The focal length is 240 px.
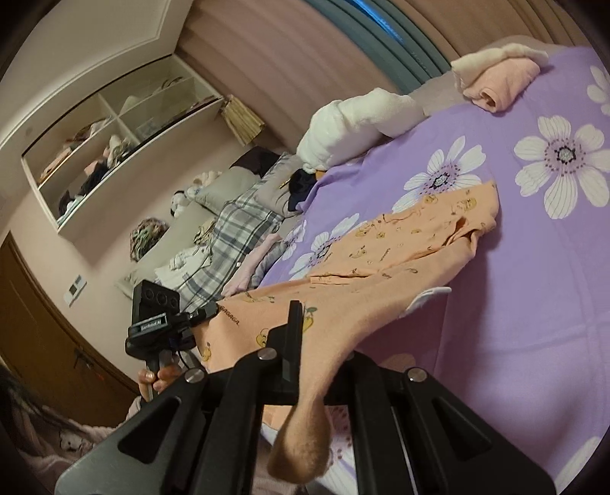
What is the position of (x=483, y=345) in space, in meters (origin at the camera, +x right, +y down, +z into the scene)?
(0.170, 0.092, 0.161)

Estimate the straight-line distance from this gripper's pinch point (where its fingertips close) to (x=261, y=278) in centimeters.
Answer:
68.4

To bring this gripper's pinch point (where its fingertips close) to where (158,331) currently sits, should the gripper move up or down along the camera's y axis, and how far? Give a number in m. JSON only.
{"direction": "down", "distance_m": 0.070}

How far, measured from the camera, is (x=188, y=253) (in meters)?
1.099

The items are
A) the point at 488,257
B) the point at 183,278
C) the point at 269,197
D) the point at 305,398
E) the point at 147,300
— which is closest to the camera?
the point at 305,398

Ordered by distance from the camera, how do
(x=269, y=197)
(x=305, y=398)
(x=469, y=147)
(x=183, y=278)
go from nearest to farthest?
(x=305, y=398)
(x=469, y=147)
(x=183, y=278)
(x=269, y=197)

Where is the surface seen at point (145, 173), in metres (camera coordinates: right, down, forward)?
(-1.196, -0.567, 1.375)

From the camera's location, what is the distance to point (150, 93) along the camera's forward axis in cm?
131.5

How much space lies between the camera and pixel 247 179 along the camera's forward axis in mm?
1521

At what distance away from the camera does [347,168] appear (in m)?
0.754

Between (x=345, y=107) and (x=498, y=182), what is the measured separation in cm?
50.8

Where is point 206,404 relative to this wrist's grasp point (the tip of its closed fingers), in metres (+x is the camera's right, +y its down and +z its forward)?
(-0.034, 0.014, -0.070)

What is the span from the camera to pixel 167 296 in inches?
13.16

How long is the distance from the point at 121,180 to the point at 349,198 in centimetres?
148.9

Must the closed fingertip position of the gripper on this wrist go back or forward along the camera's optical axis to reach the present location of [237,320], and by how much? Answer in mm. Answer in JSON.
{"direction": "forward", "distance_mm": 100}

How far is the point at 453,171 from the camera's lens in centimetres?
40.0

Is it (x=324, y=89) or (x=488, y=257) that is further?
(x=324, y=89)

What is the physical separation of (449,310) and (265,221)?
1.064m

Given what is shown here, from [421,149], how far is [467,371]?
0.558 metres

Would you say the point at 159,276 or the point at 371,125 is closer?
the point at 371,125

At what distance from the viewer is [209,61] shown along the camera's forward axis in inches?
54.17

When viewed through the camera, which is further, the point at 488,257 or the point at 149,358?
the point at 149,358

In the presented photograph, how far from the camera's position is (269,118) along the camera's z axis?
1.649m

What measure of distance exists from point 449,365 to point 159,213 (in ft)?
5.764

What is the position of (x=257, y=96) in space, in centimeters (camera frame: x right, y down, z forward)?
(-37.7, -119.5, 152.3)

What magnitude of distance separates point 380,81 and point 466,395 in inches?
59.05

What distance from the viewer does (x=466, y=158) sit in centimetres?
38.2
